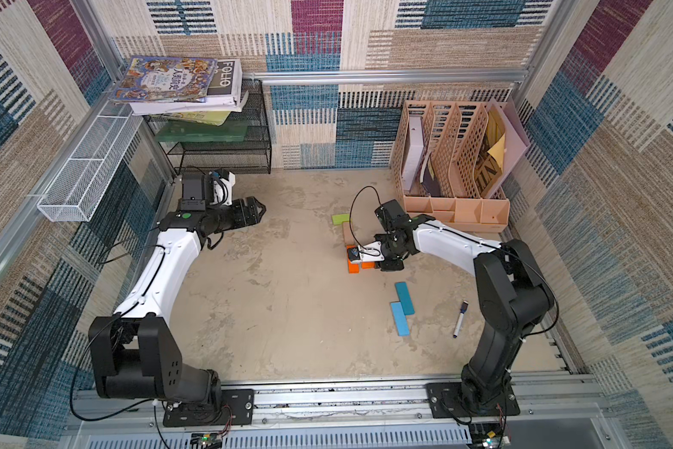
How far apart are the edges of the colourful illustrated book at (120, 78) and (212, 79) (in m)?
0.24
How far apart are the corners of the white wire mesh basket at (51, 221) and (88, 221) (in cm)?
7.4
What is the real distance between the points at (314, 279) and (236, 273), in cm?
23.3
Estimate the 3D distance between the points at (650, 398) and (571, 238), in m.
0.35
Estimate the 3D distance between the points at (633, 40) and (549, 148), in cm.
30.6
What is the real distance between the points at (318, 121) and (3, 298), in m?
0.91
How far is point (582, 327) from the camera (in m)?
0.82
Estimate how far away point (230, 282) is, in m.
0.95
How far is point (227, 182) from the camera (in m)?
0.78
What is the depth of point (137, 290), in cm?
47.0
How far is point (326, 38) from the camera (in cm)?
88.3
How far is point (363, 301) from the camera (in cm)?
91.3
